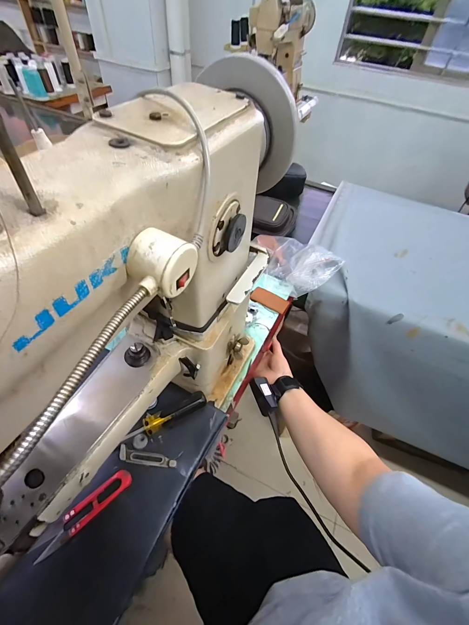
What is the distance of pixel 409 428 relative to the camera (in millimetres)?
842

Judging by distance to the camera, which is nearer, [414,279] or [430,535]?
[430,535]

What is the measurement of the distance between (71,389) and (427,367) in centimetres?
75.3

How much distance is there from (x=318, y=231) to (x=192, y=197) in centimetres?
67.7

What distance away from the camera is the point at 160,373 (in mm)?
328

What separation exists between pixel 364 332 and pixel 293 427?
1.029ft

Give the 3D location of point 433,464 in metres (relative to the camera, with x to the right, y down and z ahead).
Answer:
(0.828, 0.631, 1.159)

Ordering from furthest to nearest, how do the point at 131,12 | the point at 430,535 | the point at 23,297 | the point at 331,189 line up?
the point at 131,12 → the point at 331,189 → the point at 430,535 → the point at 23,297

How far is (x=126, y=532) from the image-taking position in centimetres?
34.5

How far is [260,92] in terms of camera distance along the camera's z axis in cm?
28.2

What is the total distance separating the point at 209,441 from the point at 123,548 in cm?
15.5

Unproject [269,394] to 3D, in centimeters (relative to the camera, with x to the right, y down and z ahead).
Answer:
(6.6, 15.3, 52.4)

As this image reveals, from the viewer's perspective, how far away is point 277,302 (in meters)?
0.615

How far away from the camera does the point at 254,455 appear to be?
1.127m

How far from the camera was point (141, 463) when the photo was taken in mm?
375

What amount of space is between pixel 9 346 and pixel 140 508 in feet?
1.084

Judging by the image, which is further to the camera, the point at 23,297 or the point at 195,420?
the point at 195,420

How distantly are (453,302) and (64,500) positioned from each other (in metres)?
1.366

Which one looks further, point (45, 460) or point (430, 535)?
point (45, 460)

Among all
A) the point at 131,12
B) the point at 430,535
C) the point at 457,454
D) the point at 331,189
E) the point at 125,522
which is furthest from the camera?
the point at 131,12

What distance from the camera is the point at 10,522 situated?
9.09 inches

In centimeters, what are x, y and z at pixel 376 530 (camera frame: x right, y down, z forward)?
(14.2, 21.8, 28.0)

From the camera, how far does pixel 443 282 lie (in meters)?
1.132
